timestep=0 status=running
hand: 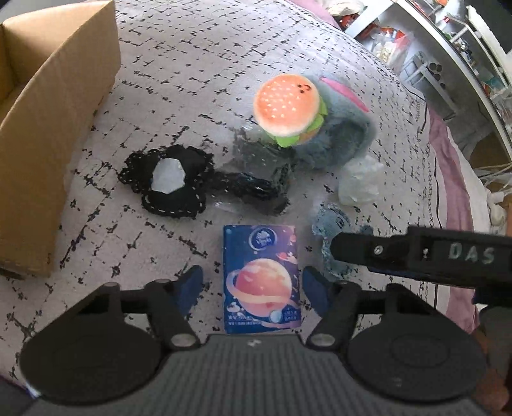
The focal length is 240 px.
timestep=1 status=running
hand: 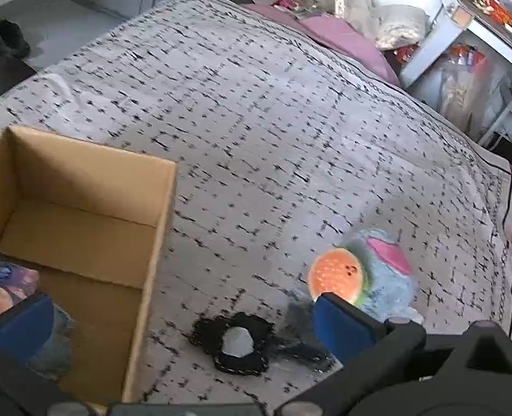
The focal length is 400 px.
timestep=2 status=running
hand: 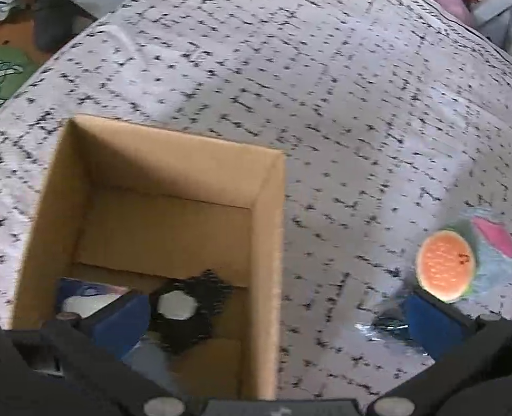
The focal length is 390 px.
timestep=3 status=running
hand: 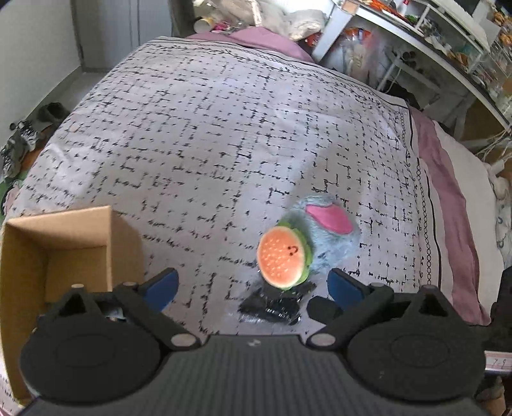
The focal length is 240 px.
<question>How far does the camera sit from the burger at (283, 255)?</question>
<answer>About 21.0cm</answer>
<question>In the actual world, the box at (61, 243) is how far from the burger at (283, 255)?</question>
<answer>About 25.3cm</answer>
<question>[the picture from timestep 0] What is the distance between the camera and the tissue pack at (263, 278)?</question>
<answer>About 13.9cm</answer>
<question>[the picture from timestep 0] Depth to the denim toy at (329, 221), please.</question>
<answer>About 17.9cm</answer>
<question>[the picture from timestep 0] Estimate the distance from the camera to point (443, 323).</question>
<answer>About 5.3cm</answer>
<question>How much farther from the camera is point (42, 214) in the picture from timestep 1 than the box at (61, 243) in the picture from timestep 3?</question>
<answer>12.3cm</answer>
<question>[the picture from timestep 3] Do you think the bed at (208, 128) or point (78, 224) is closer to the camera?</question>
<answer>Point (78, 224)</answer>
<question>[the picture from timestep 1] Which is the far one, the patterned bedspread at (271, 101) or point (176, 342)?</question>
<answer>The patterned bedspread at (271, 101)</answer>
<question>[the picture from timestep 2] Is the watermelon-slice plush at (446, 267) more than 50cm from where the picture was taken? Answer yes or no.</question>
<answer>No</answer>
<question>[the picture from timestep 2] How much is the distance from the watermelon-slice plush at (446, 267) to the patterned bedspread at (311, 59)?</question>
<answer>About 29.4cm</answer>
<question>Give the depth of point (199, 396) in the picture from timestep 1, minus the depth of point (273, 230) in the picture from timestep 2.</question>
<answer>4.8cm</answer>
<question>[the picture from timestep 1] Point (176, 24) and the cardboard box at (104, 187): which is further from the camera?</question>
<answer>Point (176, 24)</answer>
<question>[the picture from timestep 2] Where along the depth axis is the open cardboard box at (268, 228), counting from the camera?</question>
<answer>About 25.9cm</answer>
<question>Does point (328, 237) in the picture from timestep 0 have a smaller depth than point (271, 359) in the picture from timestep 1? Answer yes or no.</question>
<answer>Yes</answer>
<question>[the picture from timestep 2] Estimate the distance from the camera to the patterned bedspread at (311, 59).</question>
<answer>About 44.8cm</answer>
